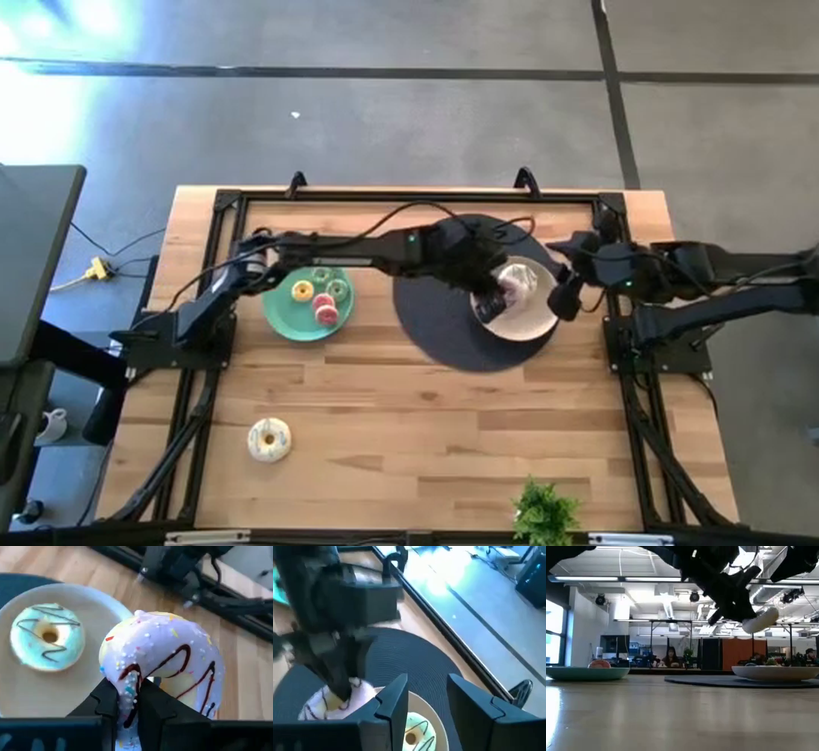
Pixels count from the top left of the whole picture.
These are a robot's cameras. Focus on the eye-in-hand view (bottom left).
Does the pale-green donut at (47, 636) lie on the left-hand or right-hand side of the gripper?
left

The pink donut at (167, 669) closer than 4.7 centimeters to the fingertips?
yep

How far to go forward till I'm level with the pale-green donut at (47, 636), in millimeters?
about 115 millimeters

